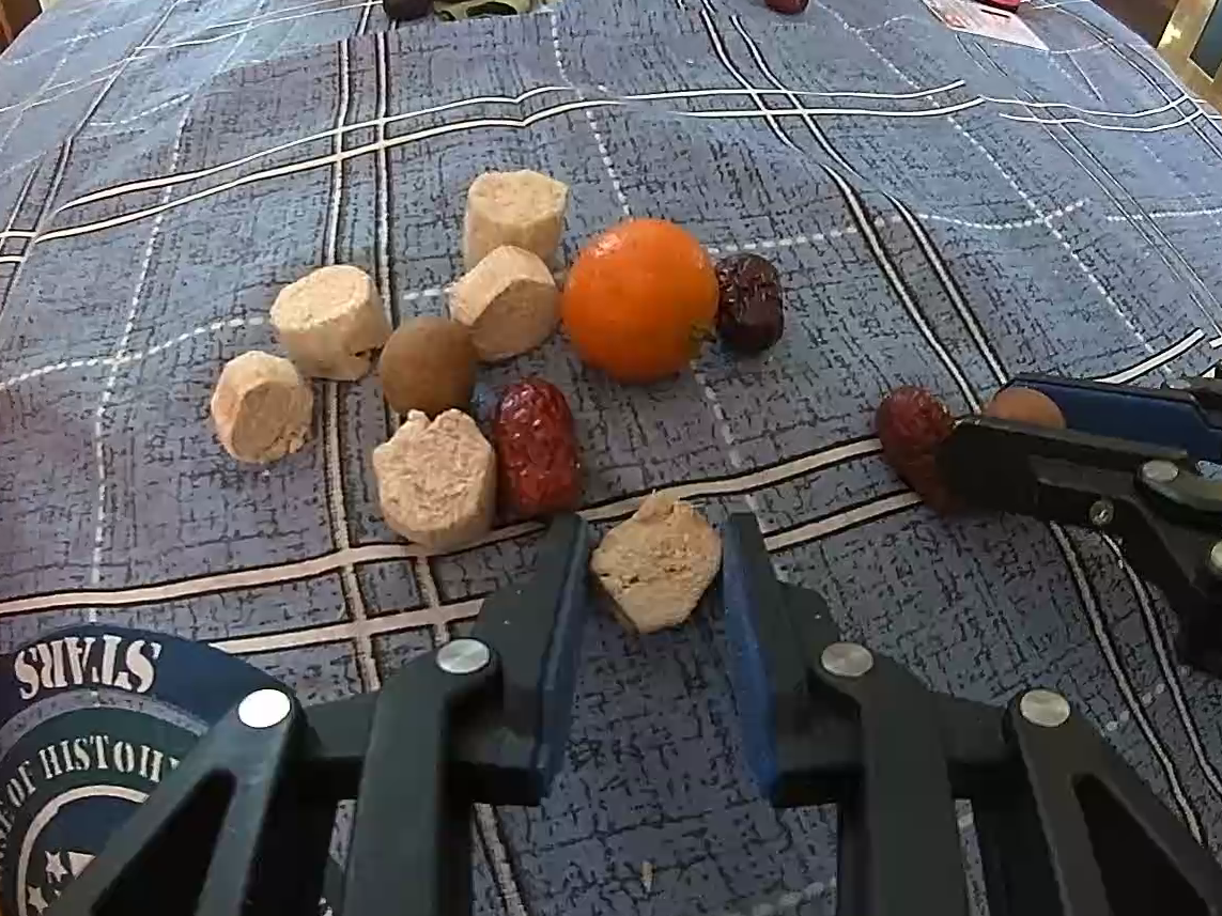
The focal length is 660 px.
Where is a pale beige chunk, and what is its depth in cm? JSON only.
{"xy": [658, 560], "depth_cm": 11.4}
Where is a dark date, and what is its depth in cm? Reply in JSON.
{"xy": [751, 300], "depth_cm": 15.3}
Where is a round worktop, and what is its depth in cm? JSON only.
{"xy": [1032, 149], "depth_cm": 24.3}
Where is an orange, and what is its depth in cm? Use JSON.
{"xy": [638, 298], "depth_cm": 13.2}
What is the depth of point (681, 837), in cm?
9.4
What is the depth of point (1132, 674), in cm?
11.2
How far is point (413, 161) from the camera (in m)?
0.195
